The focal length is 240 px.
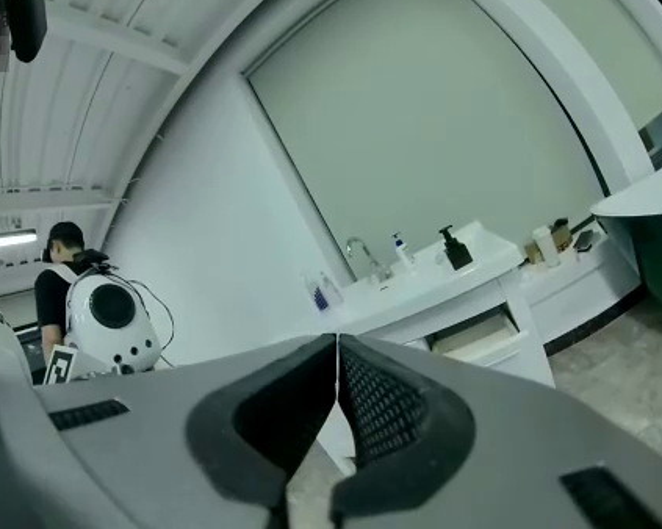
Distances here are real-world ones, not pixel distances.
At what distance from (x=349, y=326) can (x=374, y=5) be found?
6.222 ft

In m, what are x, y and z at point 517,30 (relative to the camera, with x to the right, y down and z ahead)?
(0.976, -1.169, 0.643)

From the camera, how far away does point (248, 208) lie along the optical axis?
153.4cm

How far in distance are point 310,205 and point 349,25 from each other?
1.27 metres

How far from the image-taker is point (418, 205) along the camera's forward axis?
1.23 meters

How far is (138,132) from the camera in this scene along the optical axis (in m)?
1.62

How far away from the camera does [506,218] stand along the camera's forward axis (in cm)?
105.3

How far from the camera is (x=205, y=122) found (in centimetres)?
156.8

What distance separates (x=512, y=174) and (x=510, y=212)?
7.90 inches

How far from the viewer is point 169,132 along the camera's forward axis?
1.73 metres

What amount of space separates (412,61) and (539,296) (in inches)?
56.80

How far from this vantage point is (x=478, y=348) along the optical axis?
697mm

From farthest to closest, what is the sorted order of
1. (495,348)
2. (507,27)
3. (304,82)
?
1. (304,82)
2. (507,27)
3. (495,348)

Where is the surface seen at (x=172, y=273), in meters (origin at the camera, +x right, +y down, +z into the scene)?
(-1.581, 0.131, 2.169)

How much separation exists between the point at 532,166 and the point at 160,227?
3078 millimetres

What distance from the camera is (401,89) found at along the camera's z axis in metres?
1.09

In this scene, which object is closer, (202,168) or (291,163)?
(291,163)

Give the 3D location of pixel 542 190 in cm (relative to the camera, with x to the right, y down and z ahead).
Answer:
(110.8, -34.6, 93.2)

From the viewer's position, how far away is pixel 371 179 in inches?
51.35

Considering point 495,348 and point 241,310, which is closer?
point 495,348

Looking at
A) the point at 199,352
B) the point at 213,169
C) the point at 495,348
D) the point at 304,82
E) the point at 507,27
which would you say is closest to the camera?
the point at 495,348

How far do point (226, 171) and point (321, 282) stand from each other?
108.3 cm
